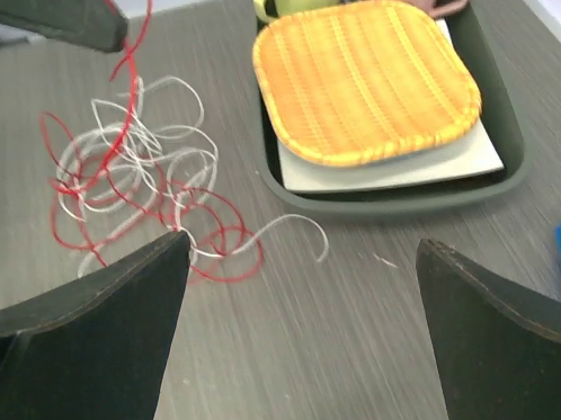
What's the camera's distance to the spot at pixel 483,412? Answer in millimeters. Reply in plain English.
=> The spot at pixel 483,412 lies at roughly 94 mm from the camera.
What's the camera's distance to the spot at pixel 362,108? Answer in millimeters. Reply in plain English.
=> The spot at pixel 362,108 lies at roughly 415 mm from the camera.
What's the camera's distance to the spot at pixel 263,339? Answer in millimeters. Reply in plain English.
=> The spot at pixel 263,339 lies at roughly 385 mm from the camera.
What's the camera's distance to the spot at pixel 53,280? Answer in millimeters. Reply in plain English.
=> The spot at pixel 53,280 lies at roughly 423 mm from the camera.
